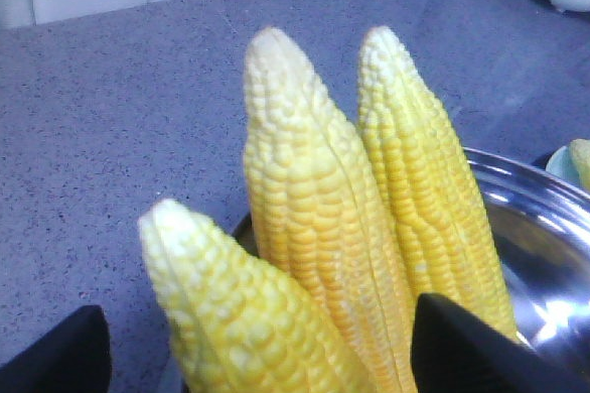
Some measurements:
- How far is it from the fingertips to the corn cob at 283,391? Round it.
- around 0.02 metres
